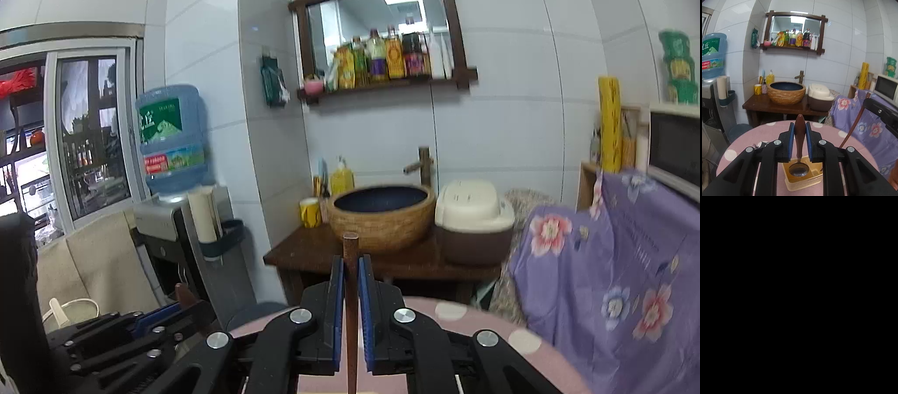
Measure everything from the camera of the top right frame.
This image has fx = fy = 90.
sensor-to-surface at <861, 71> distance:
96.4 centimetres
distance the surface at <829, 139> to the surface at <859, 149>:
20.4 centimetres
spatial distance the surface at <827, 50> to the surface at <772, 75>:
75.3 centimetres
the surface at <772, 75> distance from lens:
105.0 centimetres
